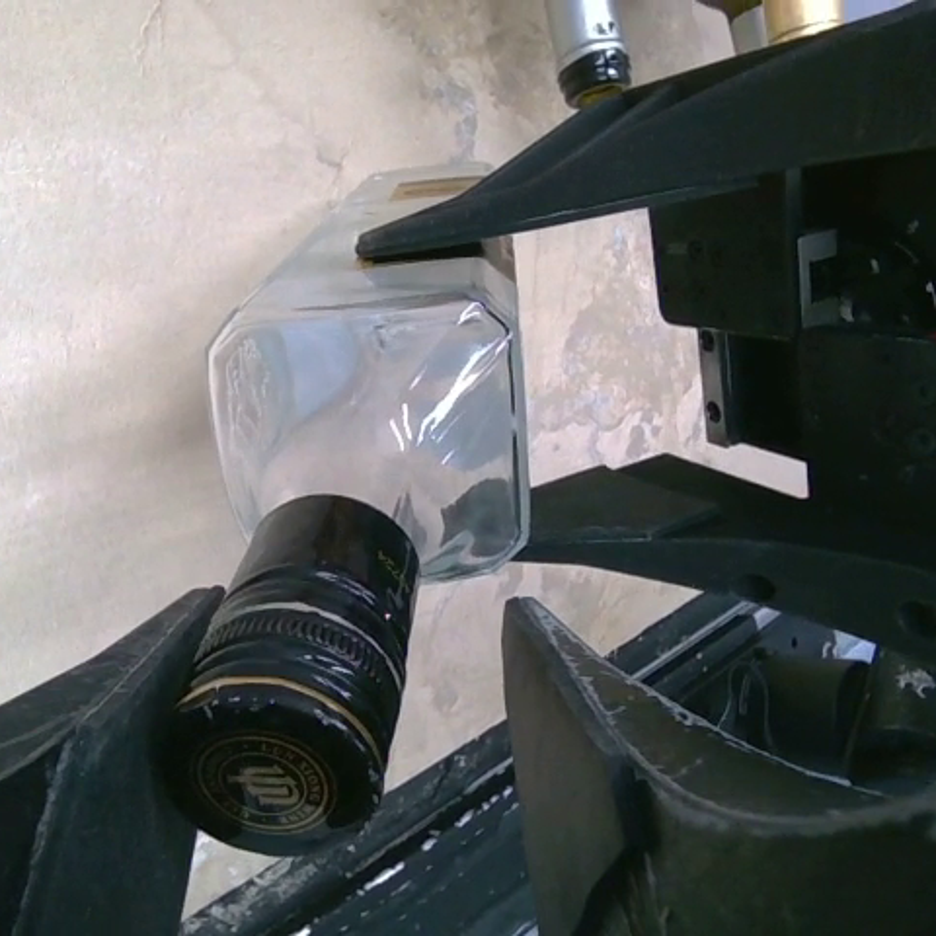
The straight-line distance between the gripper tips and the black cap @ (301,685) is 1.6in.
